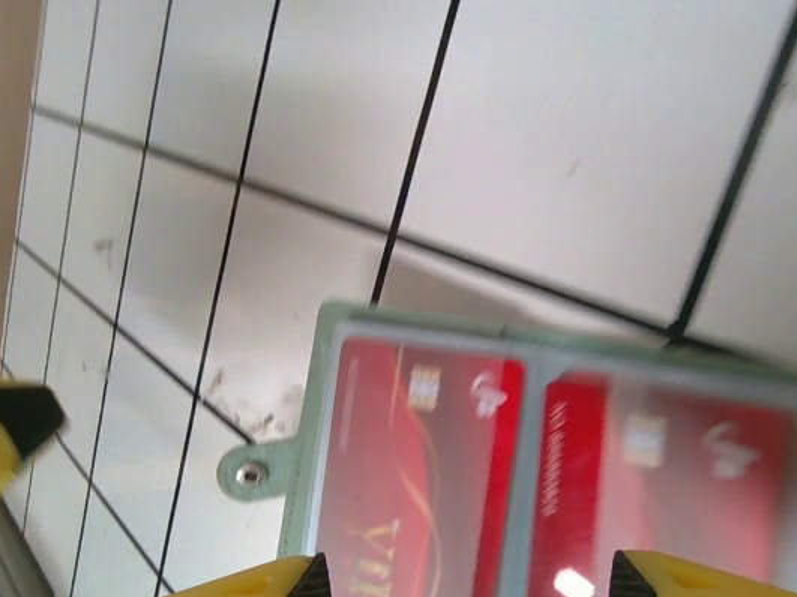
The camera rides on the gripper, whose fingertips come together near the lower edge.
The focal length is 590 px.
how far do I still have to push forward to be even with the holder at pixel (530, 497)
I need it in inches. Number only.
2.0
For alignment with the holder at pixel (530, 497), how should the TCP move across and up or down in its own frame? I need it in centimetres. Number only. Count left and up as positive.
-1.6, -2.3
